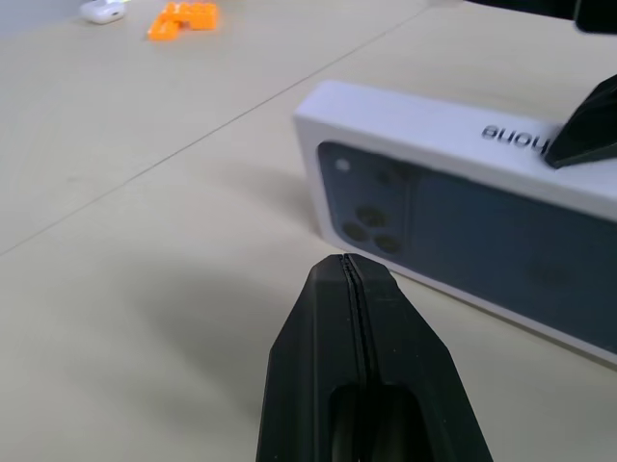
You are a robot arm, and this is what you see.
(1) Out of the spot at (x=417, y=126) and the spot at (x=213, y=136), which is closer in?
Solution: The spot at (x=417, y=126)
(2) Tell me if the spot at (x=371, y=303) is nearer to the camera than 30 mm.
Solution: Nope
(3) For this image, is the spot at (x=378, y=313) less than 29 mm away from the camera?
Solution: Nope
